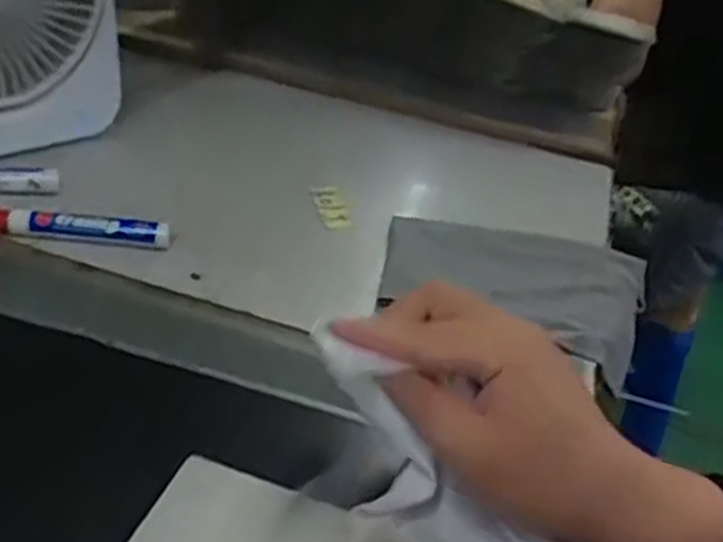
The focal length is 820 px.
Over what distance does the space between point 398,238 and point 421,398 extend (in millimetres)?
221

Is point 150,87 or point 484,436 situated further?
point 150,87

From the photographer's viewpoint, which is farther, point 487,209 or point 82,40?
point 487,209

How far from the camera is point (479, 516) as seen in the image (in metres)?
0.361

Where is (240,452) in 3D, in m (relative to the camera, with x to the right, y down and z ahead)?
(-0.068, 0.102, 0.458)

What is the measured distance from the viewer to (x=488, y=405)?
340 mm

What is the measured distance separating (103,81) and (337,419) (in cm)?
34.6

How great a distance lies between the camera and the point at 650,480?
0.341 meters

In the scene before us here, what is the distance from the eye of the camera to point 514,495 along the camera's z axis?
1.153 feet

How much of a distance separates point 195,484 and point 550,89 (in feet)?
1.880

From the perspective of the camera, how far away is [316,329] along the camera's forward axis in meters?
0.366

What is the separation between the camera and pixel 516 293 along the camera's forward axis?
1.767 feet

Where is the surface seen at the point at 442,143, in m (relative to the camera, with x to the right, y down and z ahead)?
(0.075, -0.118, 0.765)

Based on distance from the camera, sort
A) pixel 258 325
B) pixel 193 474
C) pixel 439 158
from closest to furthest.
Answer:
1. pixel 193 474
2. pixel 258 325
3. pixel 439 158

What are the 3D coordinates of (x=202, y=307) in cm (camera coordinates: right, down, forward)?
(-9.4, 2.2, 48.2)

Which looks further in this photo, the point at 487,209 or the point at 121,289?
the point at 487,209

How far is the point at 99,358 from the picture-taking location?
0.440m

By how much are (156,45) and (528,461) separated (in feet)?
2.091

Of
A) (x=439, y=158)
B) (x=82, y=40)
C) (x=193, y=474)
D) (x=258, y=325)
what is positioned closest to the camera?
(x=193, y=474)

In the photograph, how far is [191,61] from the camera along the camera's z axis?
0.809 metres

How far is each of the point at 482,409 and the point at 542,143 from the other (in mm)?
484

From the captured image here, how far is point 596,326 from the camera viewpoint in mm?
521

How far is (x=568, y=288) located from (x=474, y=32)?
1.123 feet
